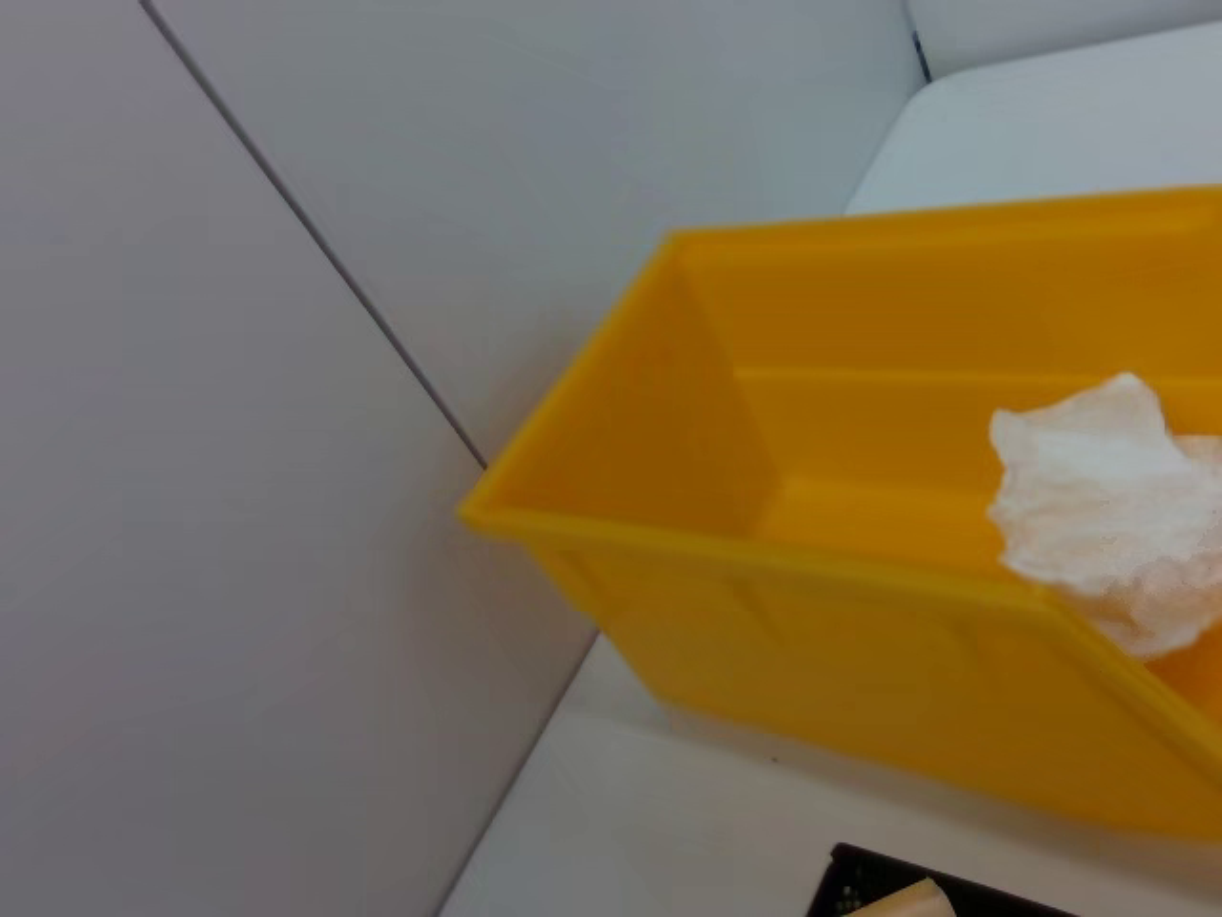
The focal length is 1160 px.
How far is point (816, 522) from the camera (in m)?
0.451
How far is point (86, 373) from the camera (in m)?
0.308
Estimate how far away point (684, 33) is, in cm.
50.3
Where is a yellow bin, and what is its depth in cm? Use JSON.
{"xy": [753, 482], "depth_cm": 45.4}
